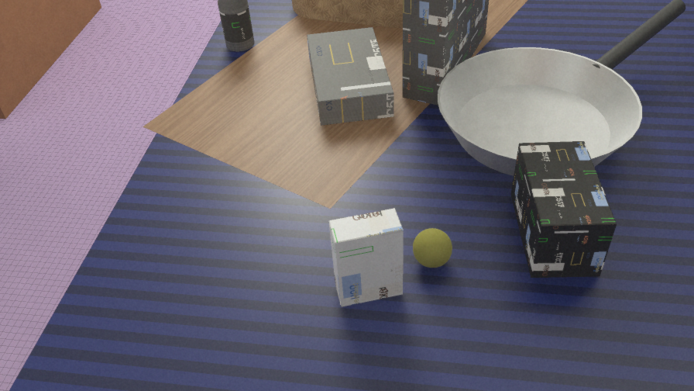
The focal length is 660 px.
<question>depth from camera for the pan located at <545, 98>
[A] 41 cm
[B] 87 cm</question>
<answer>B</answer>
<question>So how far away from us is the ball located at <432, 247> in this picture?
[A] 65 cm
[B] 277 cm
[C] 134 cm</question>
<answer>A</answer>
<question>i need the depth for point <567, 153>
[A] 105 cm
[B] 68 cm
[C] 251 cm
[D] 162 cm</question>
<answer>B</answer>
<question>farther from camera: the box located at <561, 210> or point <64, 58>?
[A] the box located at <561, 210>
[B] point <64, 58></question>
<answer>B</answer>
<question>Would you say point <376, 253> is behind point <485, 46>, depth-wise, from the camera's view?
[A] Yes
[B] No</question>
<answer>B</answer>
